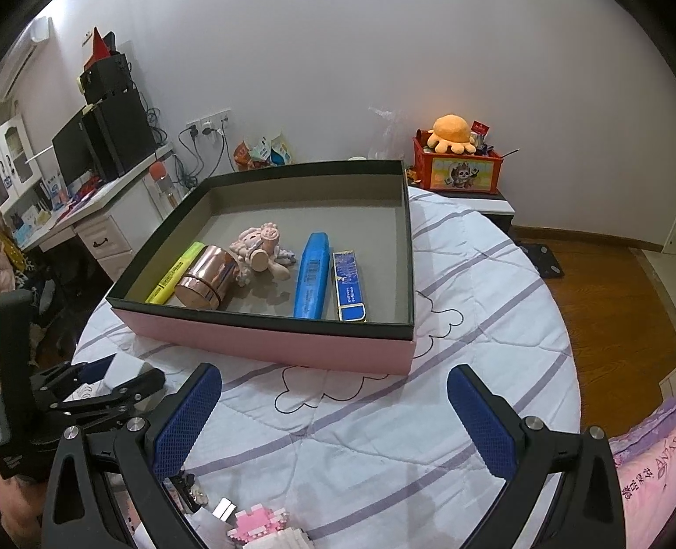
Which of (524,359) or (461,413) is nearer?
(461,413)

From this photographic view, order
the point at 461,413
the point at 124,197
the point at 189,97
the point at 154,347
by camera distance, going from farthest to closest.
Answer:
the point at 189,97, the point at 124,197, the point at 154,347, the point at 461,413

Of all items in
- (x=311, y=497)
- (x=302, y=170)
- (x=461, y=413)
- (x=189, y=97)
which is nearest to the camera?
(x=461, y=413)

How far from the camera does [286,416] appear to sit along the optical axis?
0.543 ft

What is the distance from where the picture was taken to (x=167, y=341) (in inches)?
8.60

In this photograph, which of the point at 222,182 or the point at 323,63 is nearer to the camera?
the point at 222,182

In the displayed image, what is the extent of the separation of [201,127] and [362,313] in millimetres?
1257

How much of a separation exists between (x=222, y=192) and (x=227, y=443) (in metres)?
0.33

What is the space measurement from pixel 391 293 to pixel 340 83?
1.02m

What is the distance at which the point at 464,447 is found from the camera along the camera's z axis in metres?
0.13

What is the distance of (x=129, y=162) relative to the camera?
2.739 feet

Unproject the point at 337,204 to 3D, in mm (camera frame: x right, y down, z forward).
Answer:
(-1, -90, 341)

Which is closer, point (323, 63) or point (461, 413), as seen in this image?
point (461, 413)

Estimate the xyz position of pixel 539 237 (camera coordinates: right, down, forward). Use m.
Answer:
(1.199, -0.241, 1.279)

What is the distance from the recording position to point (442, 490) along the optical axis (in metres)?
0.12

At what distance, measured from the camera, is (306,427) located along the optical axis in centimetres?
15.8

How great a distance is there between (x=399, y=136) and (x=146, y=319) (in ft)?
3.55

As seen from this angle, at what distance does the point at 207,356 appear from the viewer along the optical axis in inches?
8.16

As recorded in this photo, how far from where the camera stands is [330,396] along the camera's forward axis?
0.568 ft

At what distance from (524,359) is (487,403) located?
0.13 meters

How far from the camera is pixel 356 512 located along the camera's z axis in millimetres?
113

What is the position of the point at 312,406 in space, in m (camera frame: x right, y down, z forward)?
(-0.017, 0.090, 0.170)

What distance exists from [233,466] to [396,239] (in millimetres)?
255
